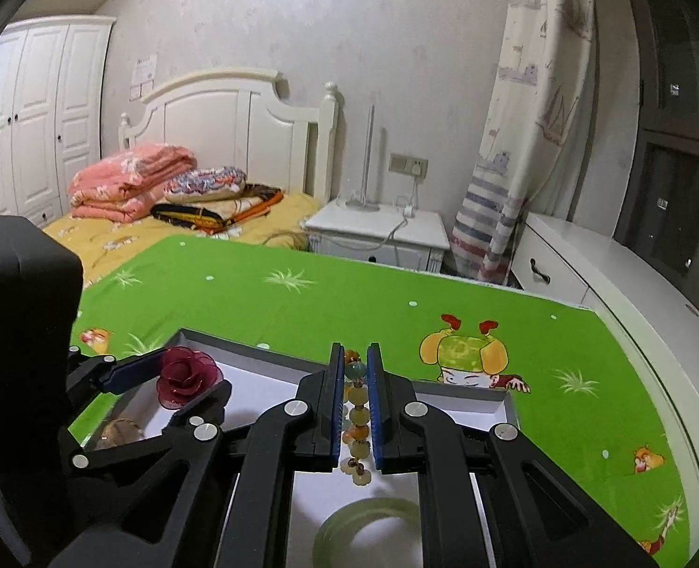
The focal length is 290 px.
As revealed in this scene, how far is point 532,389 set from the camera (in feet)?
0.770

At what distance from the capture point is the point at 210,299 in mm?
327

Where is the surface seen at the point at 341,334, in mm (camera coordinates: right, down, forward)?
(-9, 53, 297)

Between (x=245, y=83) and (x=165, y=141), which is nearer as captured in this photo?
(x=245, y=83)

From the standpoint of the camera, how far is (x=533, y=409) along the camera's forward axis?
0.214m

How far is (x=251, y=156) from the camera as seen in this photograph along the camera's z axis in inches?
51.43

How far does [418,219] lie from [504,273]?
1.496 feet

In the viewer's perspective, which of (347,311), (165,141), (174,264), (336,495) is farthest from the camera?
(165,141)

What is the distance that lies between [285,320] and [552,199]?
33.59 inches

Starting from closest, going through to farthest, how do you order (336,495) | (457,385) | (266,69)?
(336,495) → (457,385) → (266,69)

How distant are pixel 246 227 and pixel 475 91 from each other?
114.4 cm

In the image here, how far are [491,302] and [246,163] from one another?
1369 mm

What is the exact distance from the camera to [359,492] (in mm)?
154

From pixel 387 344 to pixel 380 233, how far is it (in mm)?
751

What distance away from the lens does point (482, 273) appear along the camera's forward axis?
0.877m

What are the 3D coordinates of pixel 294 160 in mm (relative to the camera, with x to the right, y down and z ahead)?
(-265, -591, 1278)

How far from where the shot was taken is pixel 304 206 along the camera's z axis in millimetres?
1206

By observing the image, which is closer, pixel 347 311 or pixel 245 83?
pixel 347 311

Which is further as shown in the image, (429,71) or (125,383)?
(429,71)

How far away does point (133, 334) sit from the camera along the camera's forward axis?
25.1 centimetres

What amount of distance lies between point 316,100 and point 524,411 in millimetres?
1391

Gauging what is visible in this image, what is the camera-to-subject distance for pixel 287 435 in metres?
0.066

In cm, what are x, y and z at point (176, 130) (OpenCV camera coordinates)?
(-101.2, -88.9, 128.2)
